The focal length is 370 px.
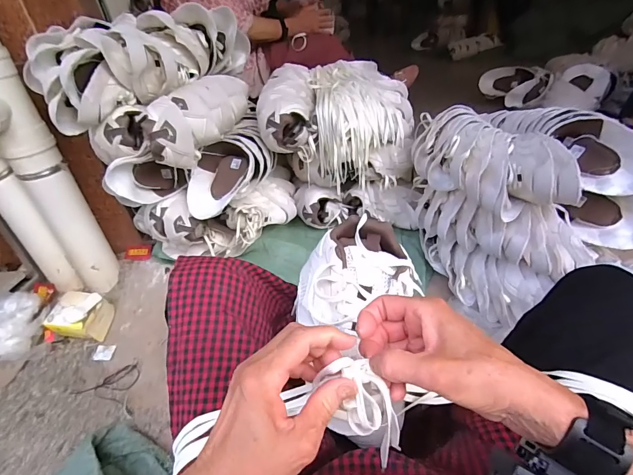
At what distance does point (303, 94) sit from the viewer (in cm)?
97.6

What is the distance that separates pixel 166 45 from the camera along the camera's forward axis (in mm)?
823

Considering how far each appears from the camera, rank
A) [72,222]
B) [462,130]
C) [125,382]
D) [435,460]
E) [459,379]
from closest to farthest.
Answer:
[459,379] → [435,460] → [462,130] → [125,382] → [72,222]

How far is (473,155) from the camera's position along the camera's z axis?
775 millimetres

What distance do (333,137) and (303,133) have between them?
0.268ft

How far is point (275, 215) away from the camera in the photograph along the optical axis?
3.353 ft

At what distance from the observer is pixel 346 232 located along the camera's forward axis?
1.502 ft

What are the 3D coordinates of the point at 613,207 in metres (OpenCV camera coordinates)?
(0.647, -0.066, 0.798)

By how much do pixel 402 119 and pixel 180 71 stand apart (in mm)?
536

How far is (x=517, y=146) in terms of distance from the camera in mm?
736

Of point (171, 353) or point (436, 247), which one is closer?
point (171, 353)

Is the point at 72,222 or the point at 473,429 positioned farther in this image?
the point at 72,222

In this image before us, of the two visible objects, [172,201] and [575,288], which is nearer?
[575,288]

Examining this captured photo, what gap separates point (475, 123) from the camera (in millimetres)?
833

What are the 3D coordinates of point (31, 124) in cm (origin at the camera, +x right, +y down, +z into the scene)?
(-67.2, -26.5, 86.5)

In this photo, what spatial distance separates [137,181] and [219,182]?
0.618 feet

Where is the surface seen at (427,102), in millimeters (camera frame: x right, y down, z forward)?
(774, -940, 2557)

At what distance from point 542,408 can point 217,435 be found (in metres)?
0.22

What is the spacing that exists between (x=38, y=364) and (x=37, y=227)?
370 mm

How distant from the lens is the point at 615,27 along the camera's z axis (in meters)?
1.85

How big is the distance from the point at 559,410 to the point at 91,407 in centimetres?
98.5

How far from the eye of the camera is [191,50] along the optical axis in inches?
33.34

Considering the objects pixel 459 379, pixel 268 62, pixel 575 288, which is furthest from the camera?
pixel 268 62
